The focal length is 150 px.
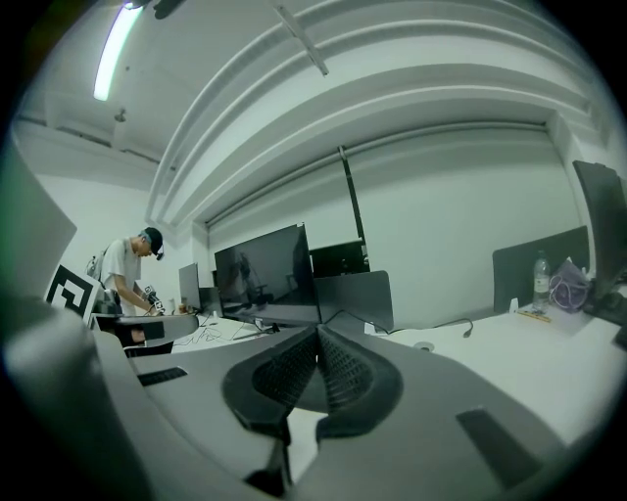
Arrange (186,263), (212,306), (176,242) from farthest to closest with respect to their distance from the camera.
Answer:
(176,242) > (186,263) > (212,306)

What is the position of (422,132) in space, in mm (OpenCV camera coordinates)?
(667, -736, 647)

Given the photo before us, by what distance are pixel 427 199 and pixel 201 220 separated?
230.9 centimetres

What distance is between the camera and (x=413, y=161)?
27.76 inches

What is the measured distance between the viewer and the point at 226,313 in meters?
0.762

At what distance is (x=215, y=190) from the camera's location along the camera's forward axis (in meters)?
1.349

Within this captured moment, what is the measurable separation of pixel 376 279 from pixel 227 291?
752 mm

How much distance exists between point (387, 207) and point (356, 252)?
1.049ft

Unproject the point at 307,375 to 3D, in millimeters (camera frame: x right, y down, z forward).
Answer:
(-5, 89, 89)

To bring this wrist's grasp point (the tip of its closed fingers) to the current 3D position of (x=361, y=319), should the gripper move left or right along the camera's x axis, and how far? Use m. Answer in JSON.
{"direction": "right", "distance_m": 0.191}

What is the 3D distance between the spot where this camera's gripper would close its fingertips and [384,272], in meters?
0.489

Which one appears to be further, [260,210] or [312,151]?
[260,210]

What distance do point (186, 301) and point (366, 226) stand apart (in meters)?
1.763

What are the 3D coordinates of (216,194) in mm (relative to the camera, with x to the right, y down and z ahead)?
(-984, -576, 1277)

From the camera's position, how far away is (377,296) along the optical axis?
0.522 m

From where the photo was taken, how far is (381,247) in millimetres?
794

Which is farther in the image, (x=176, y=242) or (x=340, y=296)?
(x=176, y=242)

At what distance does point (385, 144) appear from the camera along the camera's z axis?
78.0 centimetres

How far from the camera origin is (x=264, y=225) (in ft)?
4.059

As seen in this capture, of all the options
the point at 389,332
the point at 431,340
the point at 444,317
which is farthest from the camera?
the point at 444,317

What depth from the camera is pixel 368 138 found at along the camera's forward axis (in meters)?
0.800

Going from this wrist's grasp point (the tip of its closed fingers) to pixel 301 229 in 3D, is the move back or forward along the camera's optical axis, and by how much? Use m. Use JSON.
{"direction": "forward", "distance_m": 0.416}

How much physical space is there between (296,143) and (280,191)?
42.3cm

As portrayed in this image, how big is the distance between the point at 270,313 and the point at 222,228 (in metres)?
1.429

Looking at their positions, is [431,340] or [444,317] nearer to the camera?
[431,340]

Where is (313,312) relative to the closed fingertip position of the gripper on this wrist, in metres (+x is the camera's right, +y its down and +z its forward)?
(0.005, 0.163, 0.399)

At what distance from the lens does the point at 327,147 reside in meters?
0.874
